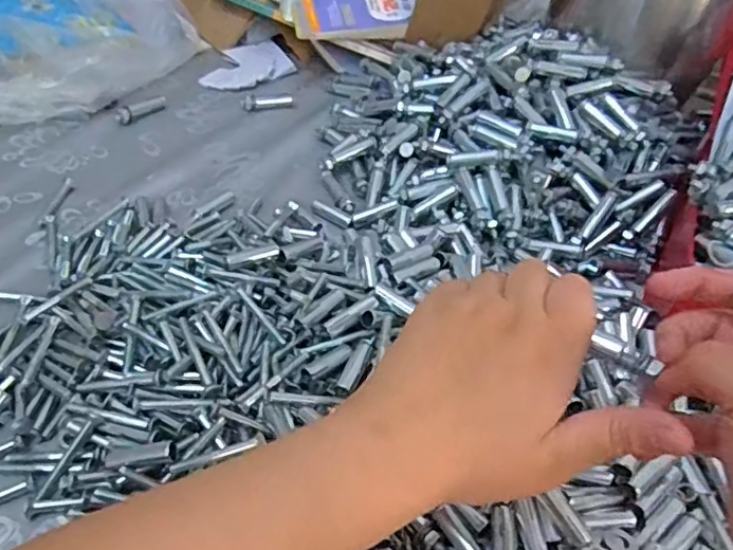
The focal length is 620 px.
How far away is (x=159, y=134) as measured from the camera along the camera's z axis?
59.5cm

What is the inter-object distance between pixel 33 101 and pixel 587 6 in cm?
51.4

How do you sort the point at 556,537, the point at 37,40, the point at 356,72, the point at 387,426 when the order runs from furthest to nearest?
the point at 356,72
the point at 37,40
the point at 556,537
the point at 387,426

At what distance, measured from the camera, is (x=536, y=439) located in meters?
0.238

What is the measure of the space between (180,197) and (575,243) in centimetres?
32.6

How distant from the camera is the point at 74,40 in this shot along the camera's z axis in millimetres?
664

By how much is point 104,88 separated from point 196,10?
0.172 metres

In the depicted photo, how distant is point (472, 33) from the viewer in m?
0.651

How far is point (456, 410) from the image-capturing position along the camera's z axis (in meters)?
0.236

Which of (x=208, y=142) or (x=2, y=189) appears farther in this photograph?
(x=208, y=142)

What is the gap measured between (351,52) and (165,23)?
19.6cm

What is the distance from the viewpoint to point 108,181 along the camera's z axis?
530mm

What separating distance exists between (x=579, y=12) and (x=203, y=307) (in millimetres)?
454

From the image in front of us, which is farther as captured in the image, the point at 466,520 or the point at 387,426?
the point at 466,520

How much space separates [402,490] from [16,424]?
25.3cm

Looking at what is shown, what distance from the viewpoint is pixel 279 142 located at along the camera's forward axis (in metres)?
0.601

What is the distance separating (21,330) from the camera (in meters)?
0.391

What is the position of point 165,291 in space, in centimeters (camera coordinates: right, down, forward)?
(-13.9, 1.2, 41.4)

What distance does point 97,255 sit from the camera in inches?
17.56

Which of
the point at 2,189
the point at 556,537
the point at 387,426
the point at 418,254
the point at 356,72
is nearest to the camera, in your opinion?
the point at 387,426

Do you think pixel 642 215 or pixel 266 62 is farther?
pixel 266 62

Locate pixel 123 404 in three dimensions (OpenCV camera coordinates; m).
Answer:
(-0.149, 0.079, 0.359)

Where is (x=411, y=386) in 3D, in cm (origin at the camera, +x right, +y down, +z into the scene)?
(1.7, 4.4, 24.1)
